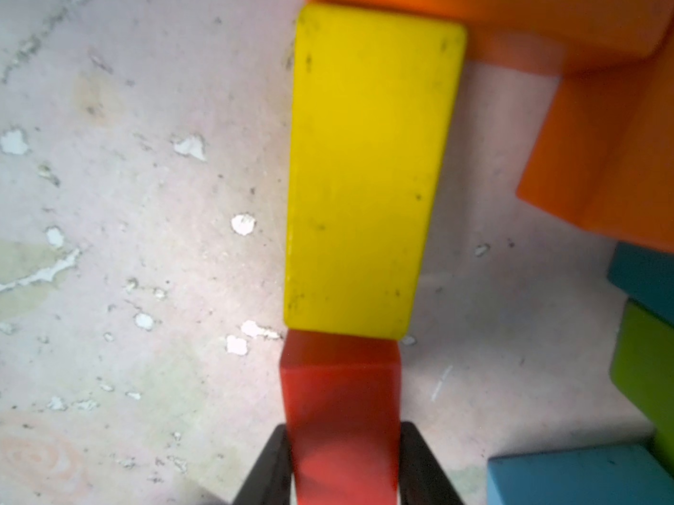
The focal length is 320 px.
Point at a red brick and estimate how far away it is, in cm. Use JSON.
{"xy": [340, 401], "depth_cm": 7.8}
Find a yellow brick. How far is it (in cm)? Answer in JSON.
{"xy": [370, 169], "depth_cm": 6.2}
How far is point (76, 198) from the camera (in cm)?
9.2
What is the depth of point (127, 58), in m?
0.079
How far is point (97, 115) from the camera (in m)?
0.084
